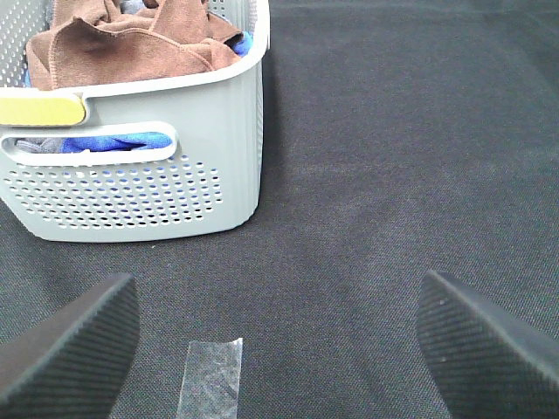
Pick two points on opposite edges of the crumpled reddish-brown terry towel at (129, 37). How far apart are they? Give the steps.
Real span ≈ 24.1 cm
Endpoints: (25, 48), (235, 26)
Span in pixels = √((235 − 25)² + (48 − 26)²) = 211 px
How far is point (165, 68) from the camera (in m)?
0.460
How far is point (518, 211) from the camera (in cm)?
44.7
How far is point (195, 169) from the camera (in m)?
0.347
